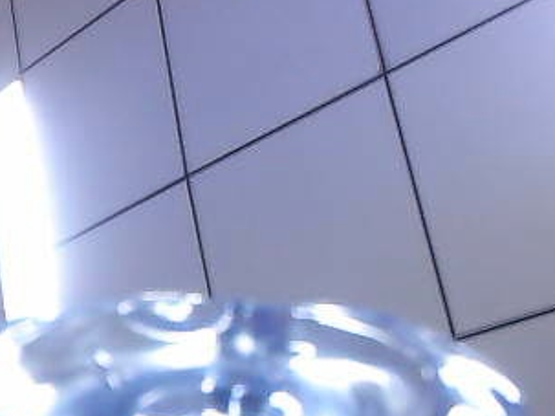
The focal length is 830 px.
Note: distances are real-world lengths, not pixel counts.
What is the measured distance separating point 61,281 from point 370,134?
0.923m

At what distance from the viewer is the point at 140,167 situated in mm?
1941

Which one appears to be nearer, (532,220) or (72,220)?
(532,220)

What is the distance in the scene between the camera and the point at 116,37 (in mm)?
2037

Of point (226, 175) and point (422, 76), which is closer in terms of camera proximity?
point (422, 76)

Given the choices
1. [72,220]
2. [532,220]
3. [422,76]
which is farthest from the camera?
[72,220]

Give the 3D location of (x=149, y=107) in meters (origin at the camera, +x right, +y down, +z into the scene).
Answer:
(-0.294, -0.230, 1.941)

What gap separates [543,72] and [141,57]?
975 mm

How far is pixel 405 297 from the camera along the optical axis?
58.06 inches

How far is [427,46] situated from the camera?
4.950 feet

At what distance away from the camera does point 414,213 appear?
58.45 inches

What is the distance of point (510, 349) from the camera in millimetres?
1341

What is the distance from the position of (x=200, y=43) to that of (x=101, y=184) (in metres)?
0.425

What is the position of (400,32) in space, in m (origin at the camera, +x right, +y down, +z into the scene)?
(0.226, -0.323, 1.548)

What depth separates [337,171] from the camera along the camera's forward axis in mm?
1598

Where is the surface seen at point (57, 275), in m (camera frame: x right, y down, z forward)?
(-0.544, 0.169, 2.075)

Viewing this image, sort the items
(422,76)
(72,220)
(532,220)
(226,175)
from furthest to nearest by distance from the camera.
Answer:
1. (72,220)
2. (226,175)
3. (422,76)
4. (532,220)

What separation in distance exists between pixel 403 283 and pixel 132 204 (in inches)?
29.05

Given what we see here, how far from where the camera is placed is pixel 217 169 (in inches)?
70.51

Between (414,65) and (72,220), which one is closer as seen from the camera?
(414,65)

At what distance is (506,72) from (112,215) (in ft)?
3.249

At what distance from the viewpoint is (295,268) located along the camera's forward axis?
1634 mm

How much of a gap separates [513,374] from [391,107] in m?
0.534
